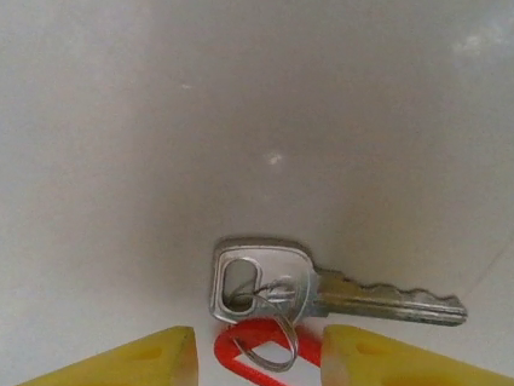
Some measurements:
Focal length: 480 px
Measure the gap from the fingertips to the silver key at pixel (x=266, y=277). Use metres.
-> 0.014 m
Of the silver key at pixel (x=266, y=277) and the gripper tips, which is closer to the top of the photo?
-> the silver key at pixel (x=266, y=277)
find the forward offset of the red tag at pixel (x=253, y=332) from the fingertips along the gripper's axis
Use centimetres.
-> 0.6 cm
